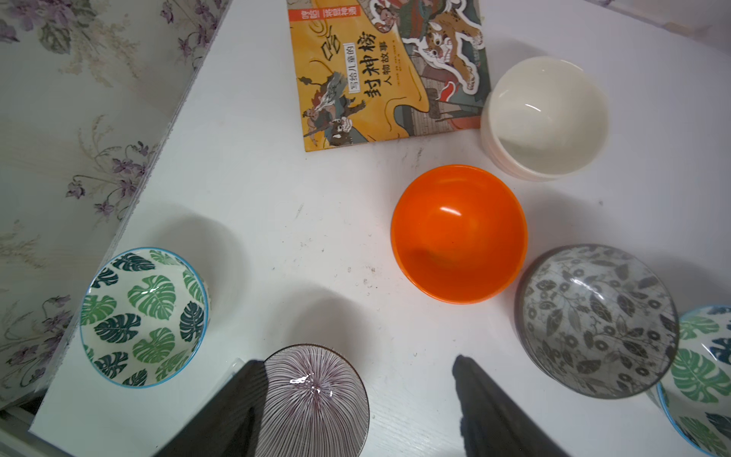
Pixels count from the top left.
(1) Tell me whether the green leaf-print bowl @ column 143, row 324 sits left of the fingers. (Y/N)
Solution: Y
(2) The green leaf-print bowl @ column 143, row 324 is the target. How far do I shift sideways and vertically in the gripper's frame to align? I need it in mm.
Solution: 237mm to the left and 128mm down
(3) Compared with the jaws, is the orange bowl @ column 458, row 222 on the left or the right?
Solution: right
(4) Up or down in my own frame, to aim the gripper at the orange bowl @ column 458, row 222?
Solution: down
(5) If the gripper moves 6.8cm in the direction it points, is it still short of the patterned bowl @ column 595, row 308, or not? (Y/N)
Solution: Y
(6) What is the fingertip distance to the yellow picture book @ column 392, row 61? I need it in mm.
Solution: 321mm
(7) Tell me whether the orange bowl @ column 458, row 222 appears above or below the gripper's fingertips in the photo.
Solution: above
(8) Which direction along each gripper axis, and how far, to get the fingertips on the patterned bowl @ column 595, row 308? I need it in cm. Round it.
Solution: 23cm to the right, 9cm down and 13cm forward
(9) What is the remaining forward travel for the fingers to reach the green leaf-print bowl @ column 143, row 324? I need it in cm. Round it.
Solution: 14cm
